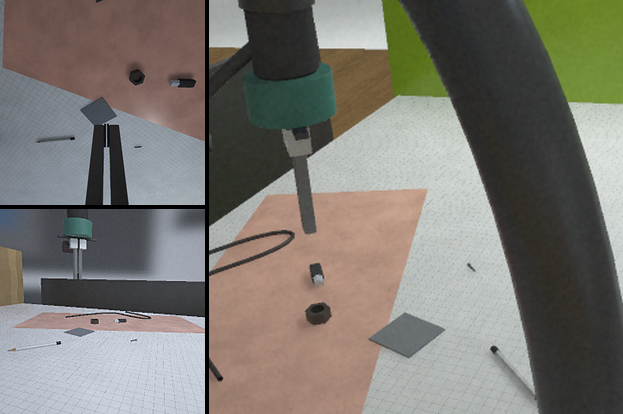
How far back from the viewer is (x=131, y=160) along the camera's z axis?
38.5cm

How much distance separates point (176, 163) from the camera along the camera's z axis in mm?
391

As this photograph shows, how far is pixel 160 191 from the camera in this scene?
0.48 m

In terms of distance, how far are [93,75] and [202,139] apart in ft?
1.10

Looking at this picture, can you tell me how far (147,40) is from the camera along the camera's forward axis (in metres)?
0.22

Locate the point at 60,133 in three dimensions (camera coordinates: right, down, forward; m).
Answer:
(-0.108, 0.079, 0.333)

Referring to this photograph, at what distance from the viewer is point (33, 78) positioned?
25.9 cm

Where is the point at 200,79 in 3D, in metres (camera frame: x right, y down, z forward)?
(0.198, -0.046, 0.254)

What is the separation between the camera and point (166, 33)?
0.703ft

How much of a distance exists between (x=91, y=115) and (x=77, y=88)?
0.07 meters

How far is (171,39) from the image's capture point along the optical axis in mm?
219

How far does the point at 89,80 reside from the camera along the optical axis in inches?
10.21

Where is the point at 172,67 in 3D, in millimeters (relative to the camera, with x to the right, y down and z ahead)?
(134, -67, 243)

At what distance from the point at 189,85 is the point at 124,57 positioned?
5.53 inches

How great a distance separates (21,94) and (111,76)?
7.70 inches

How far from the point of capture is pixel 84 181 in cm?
44.5
